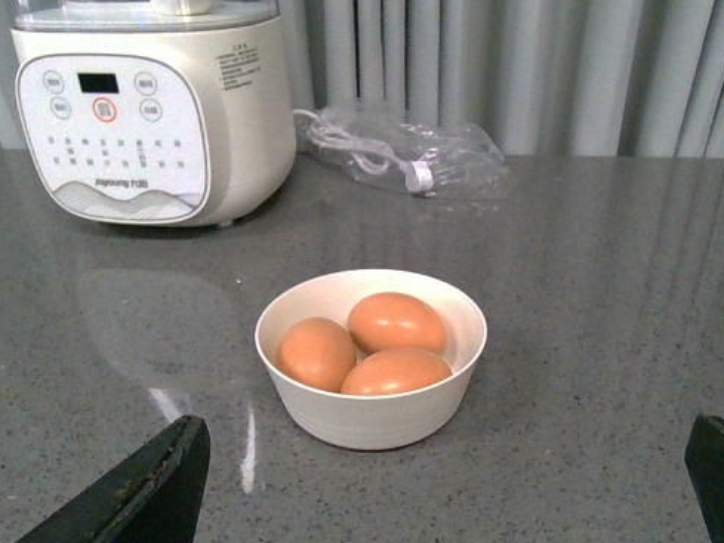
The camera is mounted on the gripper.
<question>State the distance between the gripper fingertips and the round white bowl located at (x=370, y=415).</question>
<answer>About 168 mm.</answer>
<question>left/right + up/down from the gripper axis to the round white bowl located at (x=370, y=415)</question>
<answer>17 mm to the left; 108 mm down.</answer>
